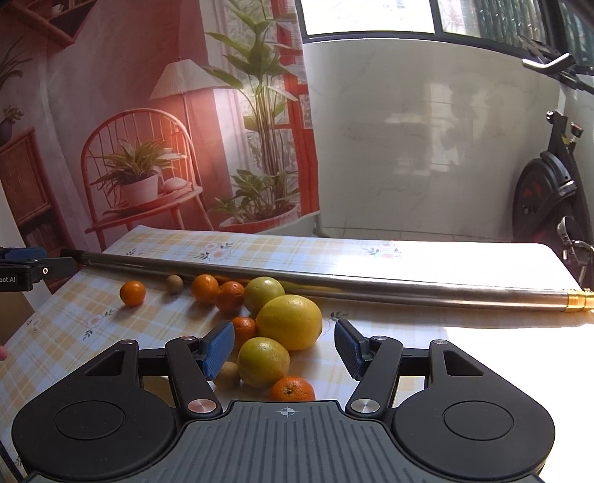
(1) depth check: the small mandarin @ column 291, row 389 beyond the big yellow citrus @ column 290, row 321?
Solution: Nope
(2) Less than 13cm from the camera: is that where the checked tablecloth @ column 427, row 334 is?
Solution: Nope
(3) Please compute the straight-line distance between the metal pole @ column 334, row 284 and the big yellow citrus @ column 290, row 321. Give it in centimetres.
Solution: 9.0
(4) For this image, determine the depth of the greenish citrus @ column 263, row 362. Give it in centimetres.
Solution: 22.2
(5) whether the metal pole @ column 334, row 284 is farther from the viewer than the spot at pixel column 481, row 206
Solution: Nope
